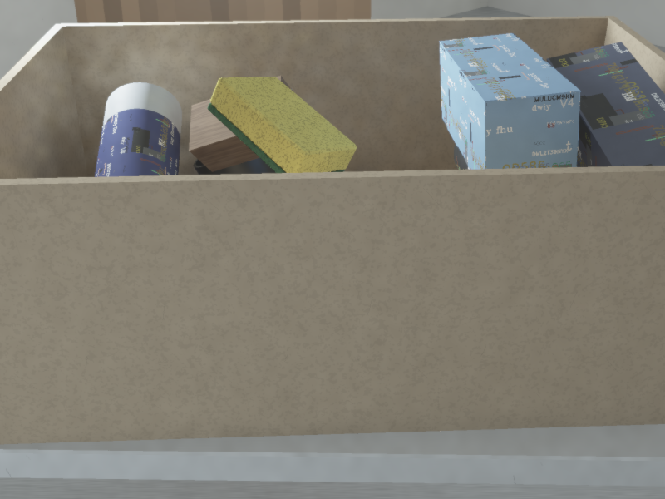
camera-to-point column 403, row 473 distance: 0.620 m.
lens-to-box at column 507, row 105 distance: 0.587 m.
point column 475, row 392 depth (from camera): 0.616 m.
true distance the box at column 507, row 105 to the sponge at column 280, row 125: 0.177 m.
